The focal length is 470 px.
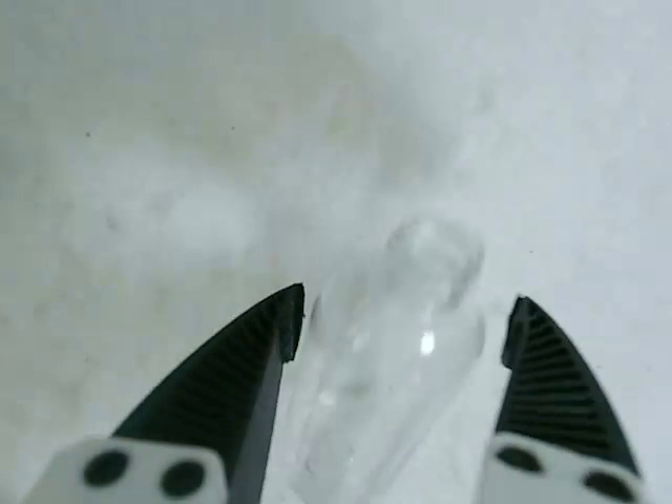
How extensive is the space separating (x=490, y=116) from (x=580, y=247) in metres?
0.054

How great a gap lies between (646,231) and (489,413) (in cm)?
8.8

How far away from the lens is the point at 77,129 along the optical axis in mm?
140

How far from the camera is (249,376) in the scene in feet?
0.324

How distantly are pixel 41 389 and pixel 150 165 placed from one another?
99 millimetres

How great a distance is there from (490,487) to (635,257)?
12.1cm

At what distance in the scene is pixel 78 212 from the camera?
0.150 m

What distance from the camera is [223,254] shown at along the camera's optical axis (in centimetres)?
15.4

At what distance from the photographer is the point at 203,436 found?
8.3 centimetres

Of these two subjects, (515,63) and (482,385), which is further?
(482,385)

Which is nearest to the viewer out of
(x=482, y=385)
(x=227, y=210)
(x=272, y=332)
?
(x=272, y=332)

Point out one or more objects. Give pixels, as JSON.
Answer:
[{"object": "clear bottle", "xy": [389, 348]}]

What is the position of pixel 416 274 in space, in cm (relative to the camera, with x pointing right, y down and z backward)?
(2.4, 0.8, -16.1)

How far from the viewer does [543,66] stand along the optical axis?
0.447ft

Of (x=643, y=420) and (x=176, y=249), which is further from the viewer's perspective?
(x=643, y=420)

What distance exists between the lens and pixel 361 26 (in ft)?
0.433

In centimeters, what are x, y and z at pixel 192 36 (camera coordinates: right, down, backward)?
(-4.3, -6.0, -13.2)

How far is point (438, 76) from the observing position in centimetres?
13.7
